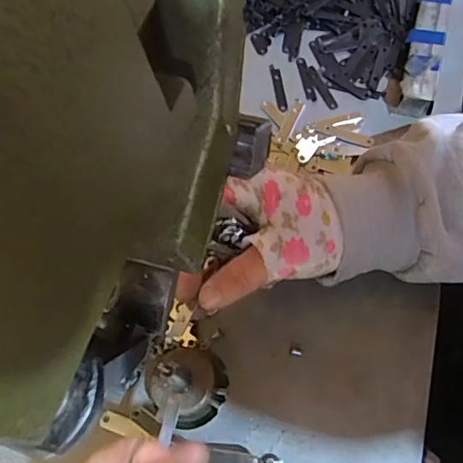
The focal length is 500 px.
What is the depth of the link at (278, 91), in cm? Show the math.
Edge pixels: (273, 65), (283, 112)
True size ~ 4.4 cm
Size in the image = sqrt((283 - 273)**2 + (112 - 65)**2) = 48 px
Distance from the camera = focal length * true size / size in the image = 500 * 4.4 / 48 = 45.8 cm
